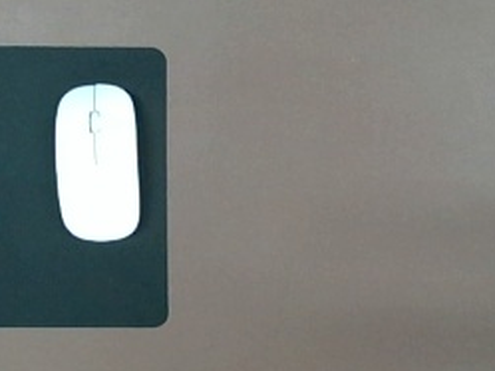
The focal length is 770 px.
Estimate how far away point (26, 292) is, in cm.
57.9
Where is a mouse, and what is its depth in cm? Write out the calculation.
Position in the image: (96, 122)
Opposite edges: (93, 84), (101, 240)
Apparent size = √((101 − 93)² + (240 − 84)²) = 156 px
Physical size ≈ 11.4 cm
Depth = focal length × physical size / apparent size = 770 × 11.4 / 156 = 56.3 cm
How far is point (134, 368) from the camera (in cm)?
59.0
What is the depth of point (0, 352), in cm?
58.5
